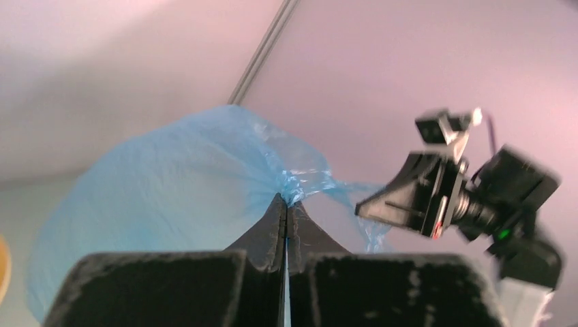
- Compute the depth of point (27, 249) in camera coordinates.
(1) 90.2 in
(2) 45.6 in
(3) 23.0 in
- 3
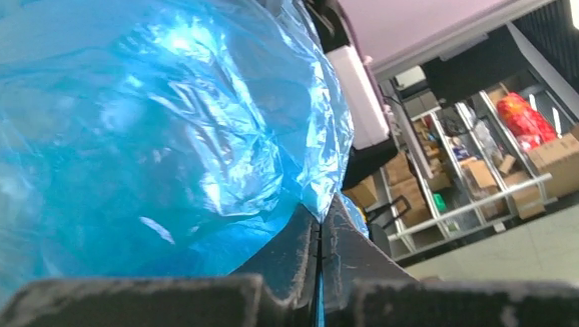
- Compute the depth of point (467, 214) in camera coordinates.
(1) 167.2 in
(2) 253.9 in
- 1
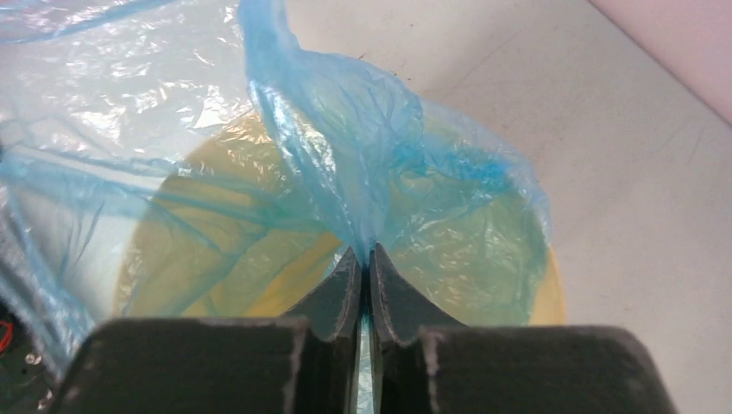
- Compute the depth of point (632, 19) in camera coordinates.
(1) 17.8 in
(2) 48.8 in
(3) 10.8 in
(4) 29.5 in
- 1
